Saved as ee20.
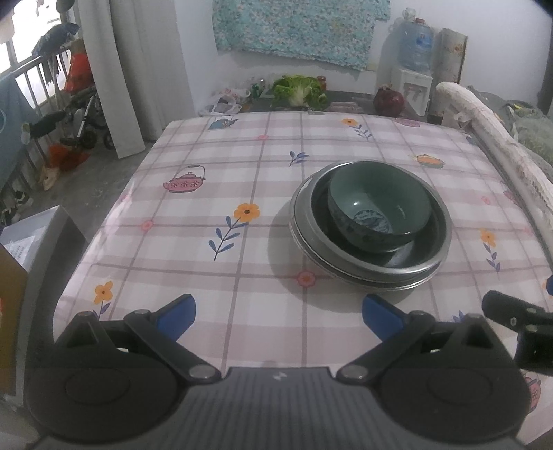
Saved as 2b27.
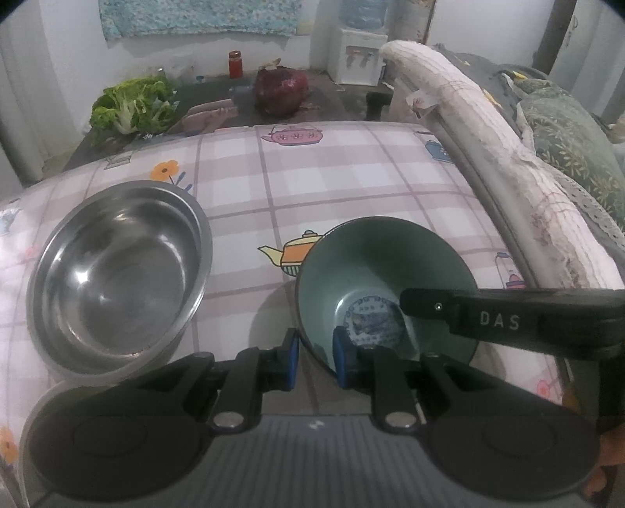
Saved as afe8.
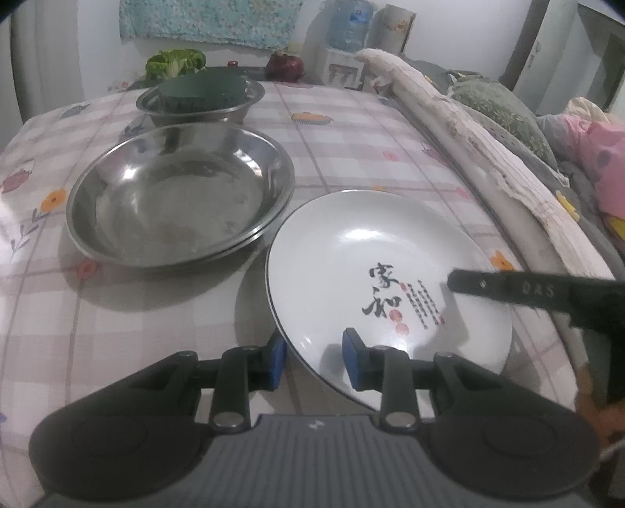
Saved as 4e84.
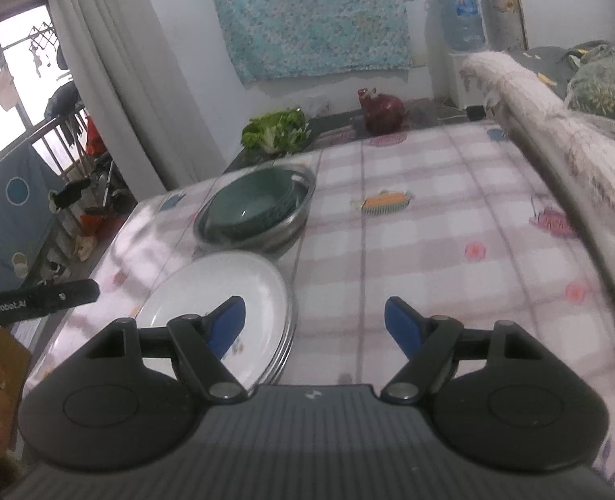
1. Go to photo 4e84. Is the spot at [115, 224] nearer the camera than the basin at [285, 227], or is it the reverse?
the basin at [285, 227]
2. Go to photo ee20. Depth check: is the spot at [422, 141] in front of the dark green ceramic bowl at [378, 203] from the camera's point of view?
no
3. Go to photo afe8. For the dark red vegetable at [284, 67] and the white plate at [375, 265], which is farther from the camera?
the dark red vegetable
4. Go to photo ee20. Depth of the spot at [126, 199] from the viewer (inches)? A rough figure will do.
approximately 15 inches
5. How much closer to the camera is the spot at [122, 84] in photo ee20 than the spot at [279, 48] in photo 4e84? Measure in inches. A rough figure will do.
22 inches
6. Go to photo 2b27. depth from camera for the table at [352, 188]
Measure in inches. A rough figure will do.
approximately 11 inches
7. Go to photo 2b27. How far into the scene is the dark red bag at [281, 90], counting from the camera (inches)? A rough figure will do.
approximately 15 inches
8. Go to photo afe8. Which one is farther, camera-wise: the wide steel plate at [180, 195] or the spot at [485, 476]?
the wide steel plate at [180, 195]
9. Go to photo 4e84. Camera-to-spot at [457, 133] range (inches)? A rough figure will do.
approximately 16 inches
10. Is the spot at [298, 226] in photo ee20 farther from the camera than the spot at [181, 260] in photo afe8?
yes
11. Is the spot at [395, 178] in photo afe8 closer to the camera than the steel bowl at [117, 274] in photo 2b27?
no
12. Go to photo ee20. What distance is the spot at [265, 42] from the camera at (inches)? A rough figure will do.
approximately 63 inches
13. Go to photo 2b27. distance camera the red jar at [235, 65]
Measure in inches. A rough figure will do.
approximately 53 inches
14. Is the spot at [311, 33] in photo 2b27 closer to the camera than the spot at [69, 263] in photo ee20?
no
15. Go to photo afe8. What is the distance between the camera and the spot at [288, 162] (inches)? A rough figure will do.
approximately 9 inches
